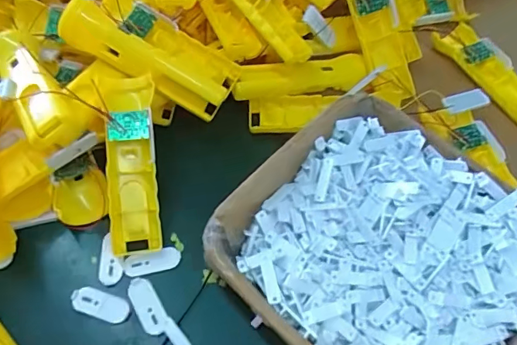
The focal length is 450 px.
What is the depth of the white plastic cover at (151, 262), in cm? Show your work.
Edge pixels: (123, 269), (181, 255)
Actual span ≈ 5.3 cm
Apparent span = √((181 - 123)² + (269 - 255)²) = 60 px
Depth = focal length · actual span / apparent span = 450 · 5.3 / 60 = 39.8 cm
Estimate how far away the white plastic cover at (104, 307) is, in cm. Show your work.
Edge pixels: (71, 294), (129, 315)
Actual span ≈ 5.2 cm
Apparent span = √((129 - 71)² + (315 - 294)²) = 62 px
Depth = focal length · actual span / apparent span = 450 · 5.2 / 62 = 37.7 cm
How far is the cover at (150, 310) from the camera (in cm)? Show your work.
Edge pixels: (134, 278), (161, 334)
Actual span ≈ 5.2 cm
Apparent span = √((161 - 134)² + (334 - 278)²) = 62 px
Depth = focal length · actual span / apparent span = 450 · 5.2 / 62 = 37.7 cm
